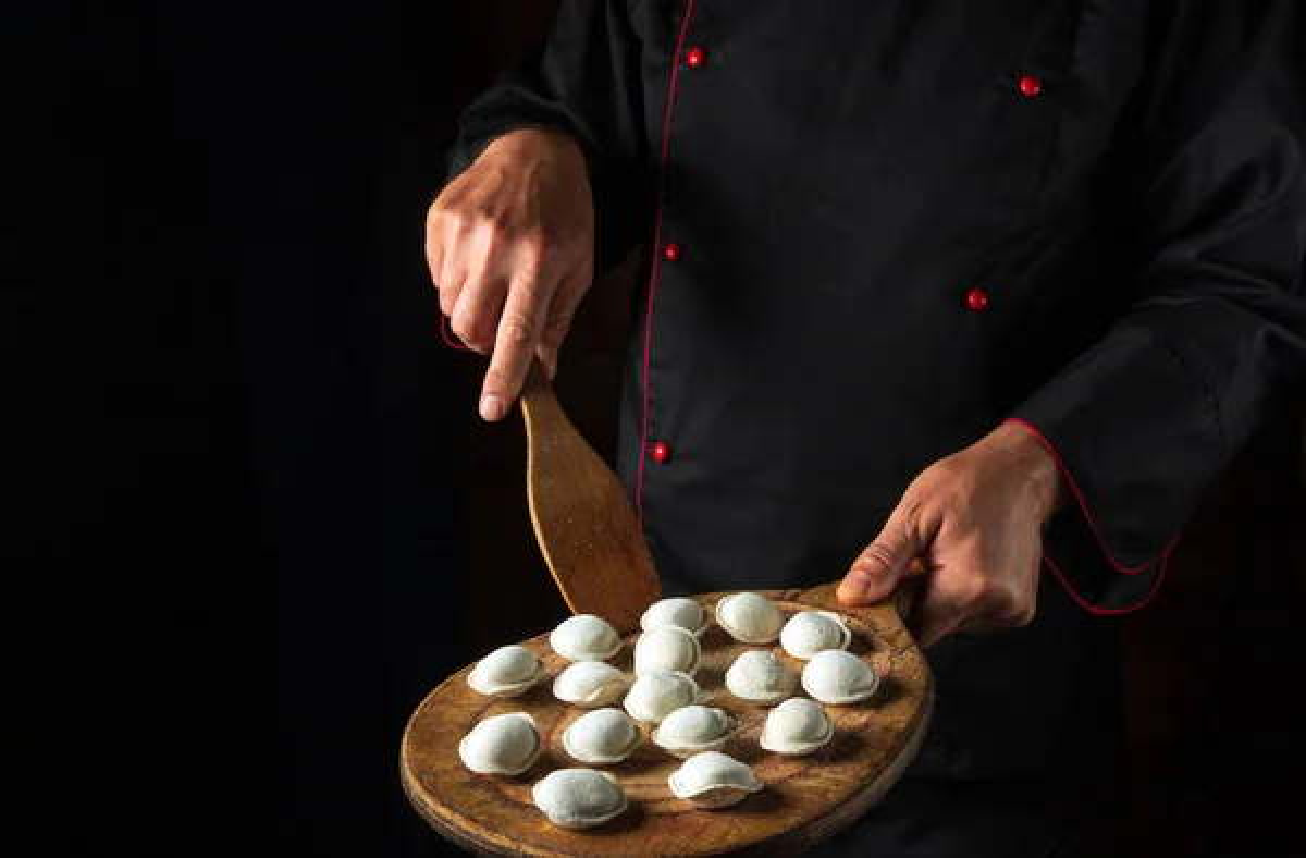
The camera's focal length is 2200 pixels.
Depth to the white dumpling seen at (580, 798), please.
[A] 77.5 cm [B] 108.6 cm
[B]
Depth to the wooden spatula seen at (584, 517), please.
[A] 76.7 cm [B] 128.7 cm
[B]
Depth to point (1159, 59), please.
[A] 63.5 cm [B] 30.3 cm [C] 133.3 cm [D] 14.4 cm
[C]
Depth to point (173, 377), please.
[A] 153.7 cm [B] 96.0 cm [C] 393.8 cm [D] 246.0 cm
[A]
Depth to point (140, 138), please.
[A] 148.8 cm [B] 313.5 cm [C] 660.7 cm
[A]
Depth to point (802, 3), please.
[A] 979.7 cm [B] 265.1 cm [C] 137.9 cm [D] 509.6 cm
[C]
